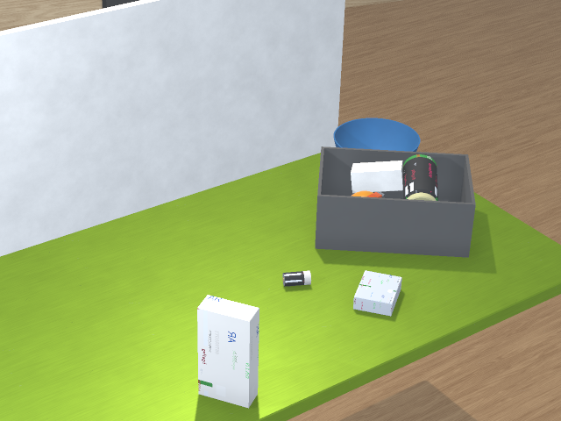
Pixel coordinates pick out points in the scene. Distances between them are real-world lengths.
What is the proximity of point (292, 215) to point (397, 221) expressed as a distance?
0.821ft

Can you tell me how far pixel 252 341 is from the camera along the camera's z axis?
1.828 meters

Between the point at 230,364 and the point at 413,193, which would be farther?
the point at 413,193

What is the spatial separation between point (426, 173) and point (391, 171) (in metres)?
0.070

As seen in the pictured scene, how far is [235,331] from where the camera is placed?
1814 mm

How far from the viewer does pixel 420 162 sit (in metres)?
2.319

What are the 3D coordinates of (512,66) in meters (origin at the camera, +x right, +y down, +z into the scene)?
(0.957, -0.595, 4.828)

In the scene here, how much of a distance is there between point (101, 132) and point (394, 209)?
0.653m

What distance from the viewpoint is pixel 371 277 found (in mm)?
2160

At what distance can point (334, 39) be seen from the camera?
2.728 metres

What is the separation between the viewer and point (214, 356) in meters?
1.855

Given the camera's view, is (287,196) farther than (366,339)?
Yes

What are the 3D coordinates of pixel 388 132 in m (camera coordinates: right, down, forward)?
(0.243, -0.176, 2.627)

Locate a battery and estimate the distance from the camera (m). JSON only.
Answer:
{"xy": [296, 278], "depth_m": 2.165}

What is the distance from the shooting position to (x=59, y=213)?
2482 millimetres

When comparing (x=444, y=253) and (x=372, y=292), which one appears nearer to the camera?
(x=372, y=292)

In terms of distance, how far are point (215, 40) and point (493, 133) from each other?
2006 mm

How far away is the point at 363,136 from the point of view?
263.0cm
